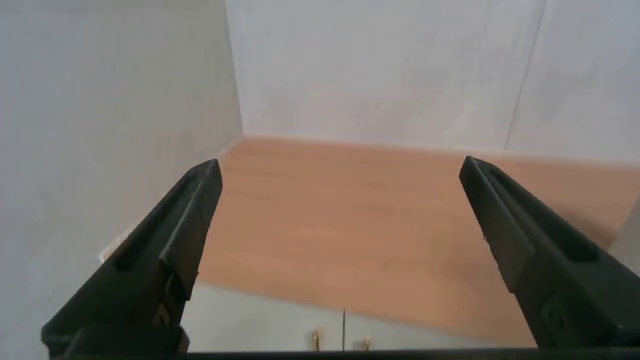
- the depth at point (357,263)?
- roughly 0.542 m
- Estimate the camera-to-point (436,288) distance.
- roughly 0.493 m
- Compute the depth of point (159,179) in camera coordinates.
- roughly 0.712 m
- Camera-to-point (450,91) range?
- roughly 0.836 m
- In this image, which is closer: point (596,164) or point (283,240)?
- point (283,240)
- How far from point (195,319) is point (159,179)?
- roughly 0.315 m
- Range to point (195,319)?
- roughly 0.584 m
